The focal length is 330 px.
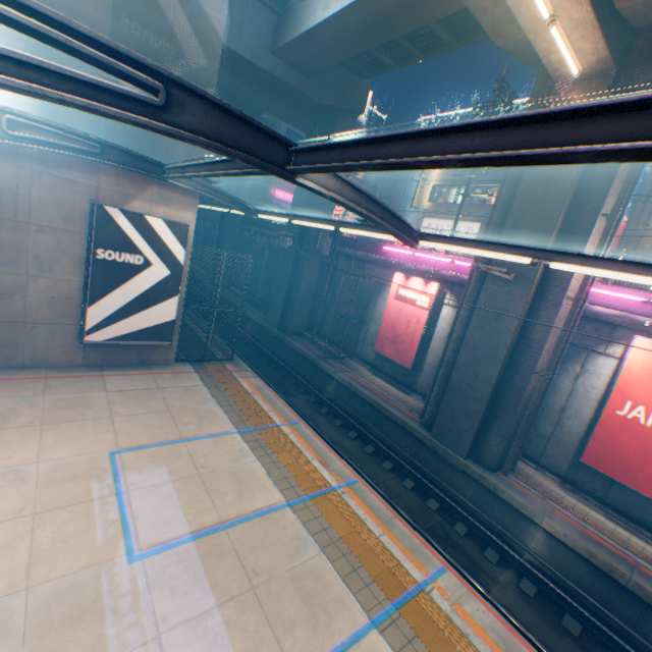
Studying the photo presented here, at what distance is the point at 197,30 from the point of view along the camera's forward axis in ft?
33.6

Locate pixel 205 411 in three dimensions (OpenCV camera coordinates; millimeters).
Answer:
(-3906, 2752, 10547)

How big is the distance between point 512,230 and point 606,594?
10.4 metres

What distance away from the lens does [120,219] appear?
9.95 metres

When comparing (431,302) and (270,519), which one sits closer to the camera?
(270,519)

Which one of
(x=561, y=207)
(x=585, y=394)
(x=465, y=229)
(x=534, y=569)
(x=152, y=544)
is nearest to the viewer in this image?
(x=152, y=544)

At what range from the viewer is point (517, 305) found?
10570 mm

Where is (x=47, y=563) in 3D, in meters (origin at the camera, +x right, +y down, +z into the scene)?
(-4.49, 3.83, 5.25)

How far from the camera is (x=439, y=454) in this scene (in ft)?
40.7

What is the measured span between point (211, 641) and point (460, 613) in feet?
14.9

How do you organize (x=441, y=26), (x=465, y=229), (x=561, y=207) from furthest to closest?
1. (x=465, y=229)
2. (x=441, y=26)
3. (x=561, y=207)

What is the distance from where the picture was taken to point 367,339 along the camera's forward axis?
63.1 ft

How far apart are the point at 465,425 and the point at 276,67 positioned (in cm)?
1771

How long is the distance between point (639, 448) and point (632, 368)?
2.38 metres

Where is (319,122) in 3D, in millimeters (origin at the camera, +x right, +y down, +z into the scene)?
(-386, -11836, 18984)

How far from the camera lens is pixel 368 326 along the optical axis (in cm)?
1922

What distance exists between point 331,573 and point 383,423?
27.8 ft

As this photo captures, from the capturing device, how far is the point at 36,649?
4.27 metres

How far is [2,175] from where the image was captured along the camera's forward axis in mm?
8789

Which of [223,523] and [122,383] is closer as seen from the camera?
[223,523]

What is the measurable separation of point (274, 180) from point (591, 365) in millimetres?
34068

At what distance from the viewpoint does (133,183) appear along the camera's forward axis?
34.6 feet
